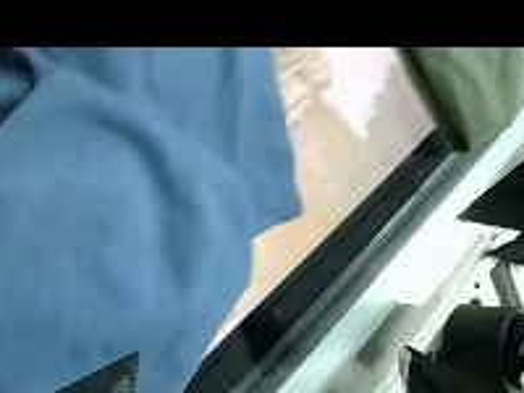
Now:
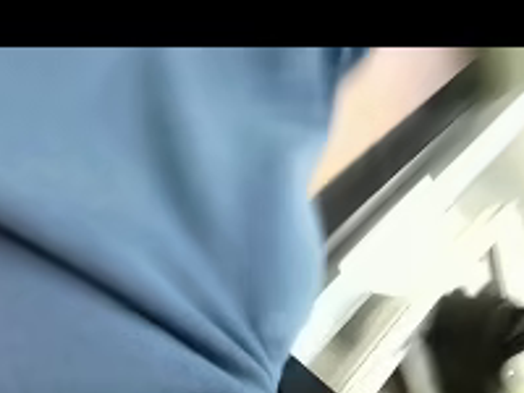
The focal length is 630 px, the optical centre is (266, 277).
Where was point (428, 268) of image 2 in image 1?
[450, 279]
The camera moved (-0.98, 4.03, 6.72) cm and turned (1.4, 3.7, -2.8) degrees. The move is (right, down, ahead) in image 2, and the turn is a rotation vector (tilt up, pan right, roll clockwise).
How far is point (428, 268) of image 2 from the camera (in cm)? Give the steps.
In image 1: (450, 279)
Lens distortion: small
Without the rotation = (450, 279) rotated by (-1.4, -3.7, 2.8) degrees = (406, 302)
Disparity in y = 302 − 268 = 34 px
Pixels from centre = 302 − 277 = 25 px
Depth = (focal length × move down − pixels from centre × move ahead) ÷ disparity = (630 × 4.03 − 25 × 6.72) ÷ 34 = (2538.9 − 168) ÷ 34 = 2370.9 ÷ 34 = 69.7 cm
